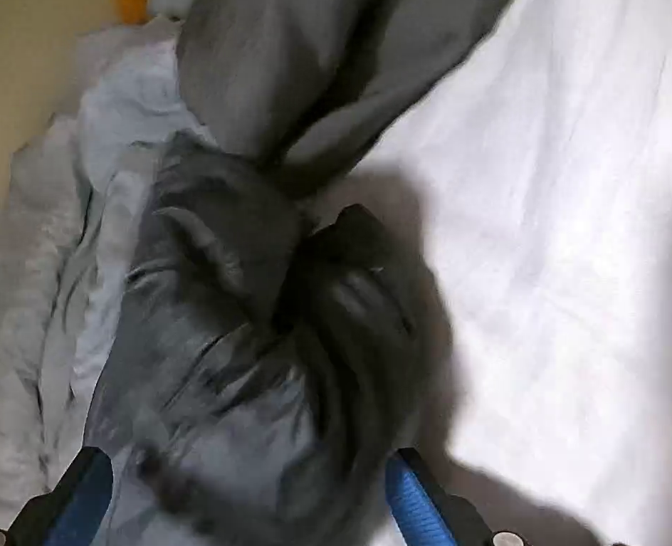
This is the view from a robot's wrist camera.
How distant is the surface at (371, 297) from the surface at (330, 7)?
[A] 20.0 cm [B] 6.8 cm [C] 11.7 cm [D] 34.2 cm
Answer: [C] 11.7 cm
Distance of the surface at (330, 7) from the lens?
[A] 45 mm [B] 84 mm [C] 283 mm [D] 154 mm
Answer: [D] 154 mm
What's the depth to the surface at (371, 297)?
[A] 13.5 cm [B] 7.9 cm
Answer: [A] 13.5 cm
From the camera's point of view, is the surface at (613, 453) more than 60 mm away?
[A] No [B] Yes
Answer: [B] Yes
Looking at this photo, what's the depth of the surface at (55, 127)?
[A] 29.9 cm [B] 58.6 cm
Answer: [B] 58.6 cm
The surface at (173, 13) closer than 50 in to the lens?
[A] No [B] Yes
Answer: [B] Yes
